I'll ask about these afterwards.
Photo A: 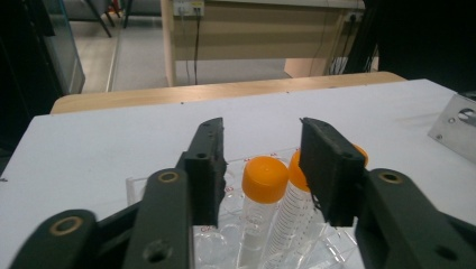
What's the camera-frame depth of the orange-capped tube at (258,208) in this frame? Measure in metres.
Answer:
approximately 0.113 meters
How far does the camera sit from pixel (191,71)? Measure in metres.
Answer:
approximately 2.156 meters
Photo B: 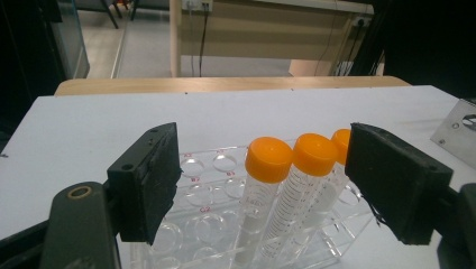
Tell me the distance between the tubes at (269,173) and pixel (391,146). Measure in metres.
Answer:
approximately 0.047 meters
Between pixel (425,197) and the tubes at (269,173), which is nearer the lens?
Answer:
pixel (425,197)
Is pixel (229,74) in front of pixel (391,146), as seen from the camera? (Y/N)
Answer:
N
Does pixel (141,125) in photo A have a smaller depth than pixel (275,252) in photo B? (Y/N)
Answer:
N
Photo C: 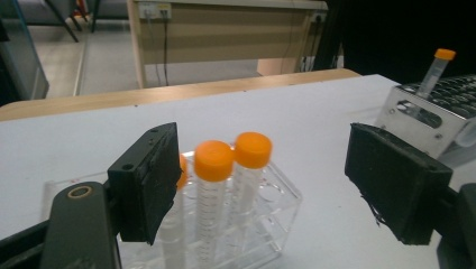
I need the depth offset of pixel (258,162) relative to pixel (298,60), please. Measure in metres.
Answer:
approximately -1.715 meters
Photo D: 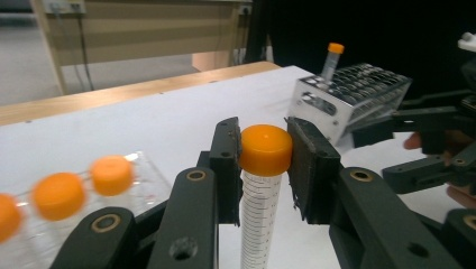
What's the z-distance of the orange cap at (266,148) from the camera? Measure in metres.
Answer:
approximately 0.094 meters
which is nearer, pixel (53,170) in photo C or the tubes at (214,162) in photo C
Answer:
the tubes at (214,162) in photo C
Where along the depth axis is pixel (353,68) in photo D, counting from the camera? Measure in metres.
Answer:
approximately 0.484 meters
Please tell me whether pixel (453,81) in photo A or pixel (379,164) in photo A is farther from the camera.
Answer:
pixel (453,81) in photo A
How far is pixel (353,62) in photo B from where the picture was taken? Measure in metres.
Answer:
approximately 1.511 meters
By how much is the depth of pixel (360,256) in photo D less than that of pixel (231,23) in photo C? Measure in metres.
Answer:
1.475 meters
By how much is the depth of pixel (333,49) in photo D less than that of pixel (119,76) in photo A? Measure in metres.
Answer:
1.656 meters
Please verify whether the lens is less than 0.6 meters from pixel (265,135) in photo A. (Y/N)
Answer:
Y
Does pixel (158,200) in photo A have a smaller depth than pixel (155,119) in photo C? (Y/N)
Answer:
Y
